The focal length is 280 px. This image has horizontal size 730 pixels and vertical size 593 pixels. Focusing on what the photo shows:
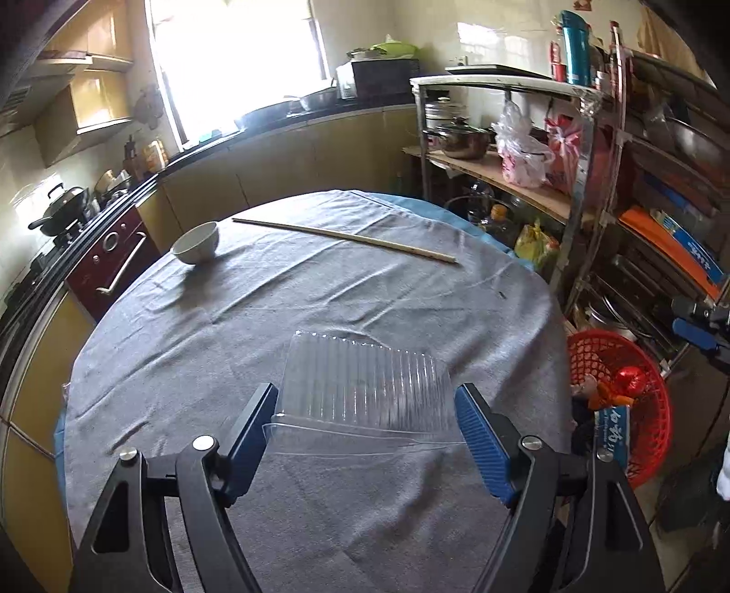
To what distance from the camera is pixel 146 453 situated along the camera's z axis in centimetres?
23.2

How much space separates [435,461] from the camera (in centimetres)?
20.7

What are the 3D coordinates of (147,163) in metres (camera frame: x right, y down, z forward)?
(-1.495, -1.030, 1.282)

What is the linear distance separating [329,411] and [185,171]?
1599 mm

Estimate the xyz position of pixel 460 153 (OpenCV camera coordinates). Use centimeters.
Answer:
(32.5, -54.3, 79.6)

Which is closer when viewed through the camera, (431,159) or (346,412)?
(346,412)

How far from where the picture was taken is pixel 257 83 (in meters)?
1.370

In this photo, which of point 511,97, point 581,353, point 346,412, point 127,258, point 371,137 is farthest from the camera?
point 371,137

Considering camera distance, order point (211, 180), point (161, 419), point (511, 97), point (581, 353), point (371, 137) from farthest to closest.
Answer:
1. point (371, 137)
2. point (211, 180)
3. point (511, 97)
4. point (581, 353)
5. point (161, 419)

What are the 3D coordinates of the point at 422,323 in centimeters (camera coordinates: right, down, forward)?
(6.6, 1.1, 31.6)

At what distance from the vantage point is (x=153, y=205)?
3.319 feet

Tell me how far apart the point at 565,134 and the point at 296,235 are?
2.233 ft

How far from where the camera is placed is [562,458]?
2.47 inches

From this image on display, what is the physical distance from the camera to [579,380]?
0.360 meters

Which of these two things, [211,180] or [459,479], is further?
[211,180]

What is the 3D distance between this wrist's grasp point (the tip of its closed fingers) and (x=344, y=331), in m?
0.197

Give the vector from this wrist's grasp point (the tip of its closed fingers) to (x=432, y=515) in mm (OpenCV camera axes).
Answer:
(54, 125, 45)

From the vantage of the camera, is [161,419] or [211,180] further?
[211,180]

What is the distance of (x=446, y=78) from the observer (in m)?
0.586

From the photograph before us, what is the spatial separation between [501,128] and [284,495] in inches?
32.62

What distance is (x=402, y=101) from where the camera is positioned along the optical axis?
1.260m

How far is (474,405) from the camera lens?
0.323 feet

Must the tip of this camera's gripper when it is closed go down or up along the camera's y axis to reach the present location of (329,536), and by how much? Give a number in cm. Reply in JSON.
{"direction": "down", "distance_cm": 14.5}

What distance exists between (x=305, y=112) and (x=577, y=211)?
1.487m

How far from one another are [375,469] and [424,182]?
3.468 feet

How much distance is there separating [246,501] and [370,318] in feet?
0.801

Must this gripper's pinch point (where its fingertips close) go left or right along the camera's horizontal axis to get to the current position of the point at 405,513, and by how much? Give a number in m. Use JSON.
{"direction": "right", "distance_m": 0.033}
